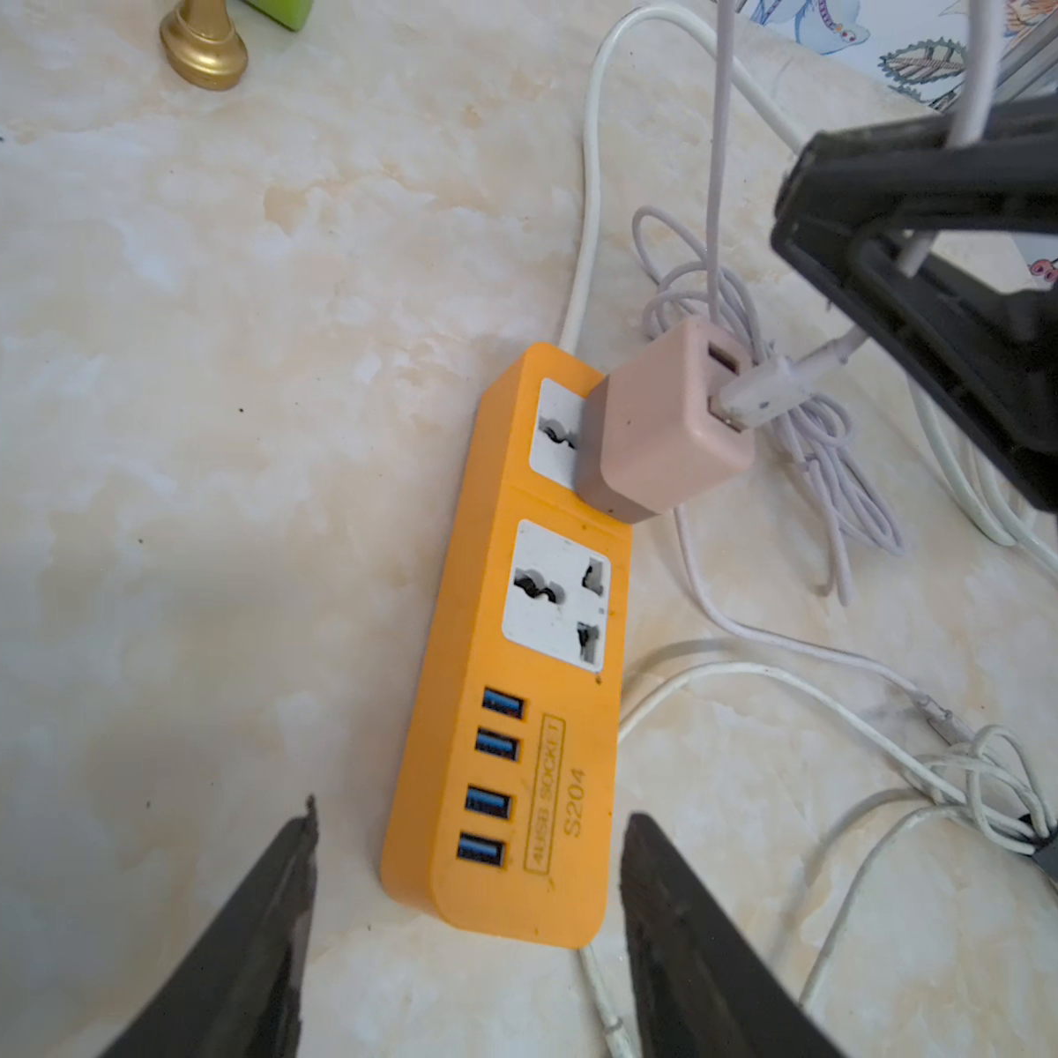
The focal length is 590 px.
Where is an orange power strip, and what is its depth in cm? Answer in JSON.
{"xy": [495, 853], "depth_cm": 13.6}
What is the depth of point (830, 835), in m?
0.219
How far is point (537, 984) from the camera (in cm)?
16.1
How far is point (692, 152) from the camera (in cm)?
34.7
